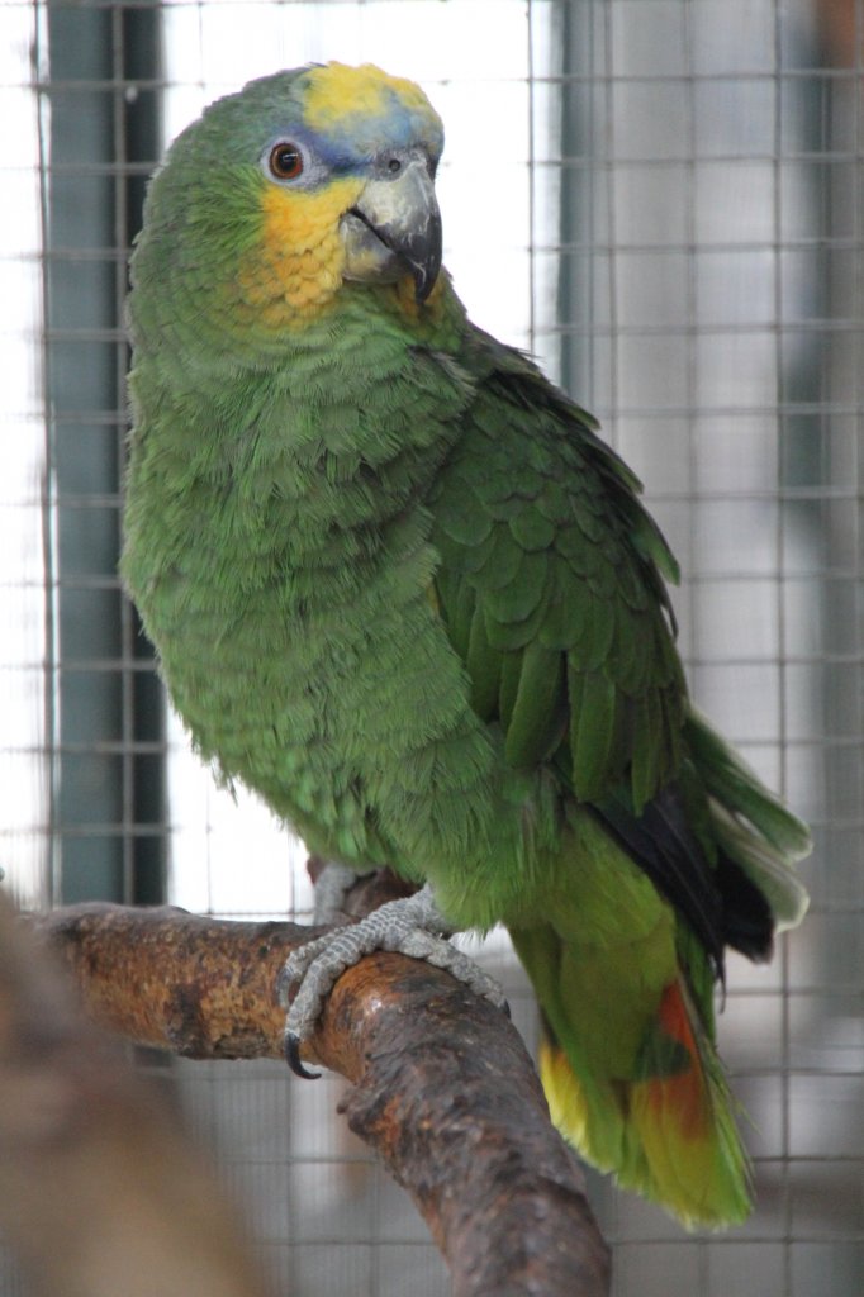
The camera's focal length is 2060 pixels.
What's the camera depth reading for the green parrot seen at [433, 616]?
51.0 centimeters
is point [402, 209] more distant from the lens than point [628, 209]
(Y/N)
N
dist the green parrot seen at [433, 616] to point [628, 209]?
30.1 centimeters
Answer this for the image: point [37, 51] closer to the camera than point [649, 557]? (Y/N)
N
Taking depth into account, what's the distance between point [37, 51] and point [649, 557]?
27.5 centimeters
